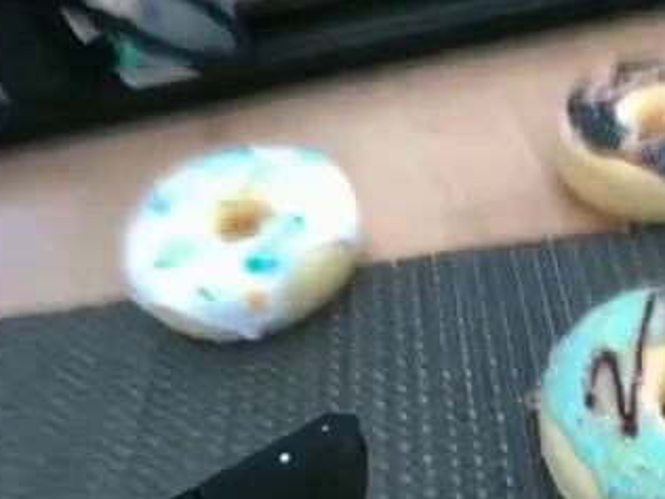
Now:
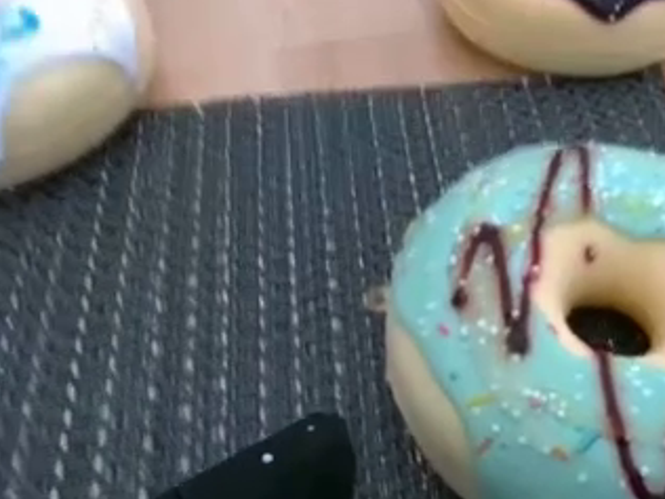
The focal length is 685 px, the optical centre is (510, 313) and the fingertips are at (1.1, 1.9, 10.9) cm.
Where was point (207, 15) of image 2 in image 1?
[392, 192]
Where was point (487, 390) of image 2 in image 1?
[610, 461]
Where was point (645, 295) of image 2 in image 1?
out of view
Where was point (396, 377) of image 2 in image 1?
[549, 454]
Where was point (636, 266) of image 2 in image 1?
out of view
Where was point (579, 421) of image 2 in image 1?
out of view
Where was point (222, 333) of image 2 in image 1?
[424, 424]
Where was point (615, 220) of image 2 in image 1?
out of view
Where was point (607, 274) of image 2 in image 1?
out of view
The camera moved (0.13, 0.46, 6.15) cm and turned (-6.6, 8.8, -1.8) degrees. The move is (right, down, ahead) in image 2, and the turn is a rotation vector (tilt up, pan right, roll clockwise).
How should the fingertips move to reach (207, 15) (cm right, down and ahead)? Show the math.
In image 1: (392, 192)
Lens distortion: small
With the camera's turn undone = (392, 192) rotated by (6.6, -8.8, 1.8) degrees = (280, 96)
Parallax in y = 96 - 15 = 81 px
Pixels from centre = 96 - 313 = -217 px
Depth = (focal length · move down - pixels from centre · move ahead) / parallax = (685 · 0.46 - (-217) · 6.15) / 81 = (315.1 - (-1334.55)) / 81 = 1649.65 / 81 = 20.4 cm
Right of the camera = (x - centre x) · depth / focal length = (207 - 510) · 20.4 / 685 = -9.0 cm
Down from the camera = (y - centre y) · depth / focal length = (15 - 313) · 20.4 / 685 = -8.9 cm
Offset = (right, down, depth) - fingertips = (-9.0, -8.9, 20.4) - (1.1, 1.9, 10.9) = (-10.1, -10.8, 9.5) cm
Between the fingers? no
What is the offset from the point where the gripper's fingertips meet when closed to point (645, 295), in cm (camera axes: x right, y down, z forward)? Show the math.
In image 1: out of view, so can't triangulate
Estimated depth ≈ 11.5 cm
Right of the camera = (x - centre x) · depth / focal length = (645 - 510) · 11.5 / 685 = 2.3 cm
Down from the camera = (y - centre y) · depth / focal length = (295 - 313) · 11.5 / 685 = -0.3 cm
Offset = (right, down, depth) - fingertips = (2.3, -0.3, 11.5) - (1.1, 1.9, 10.9) = (1.2, -2.2, 0.6) cm
Between the fingers? no
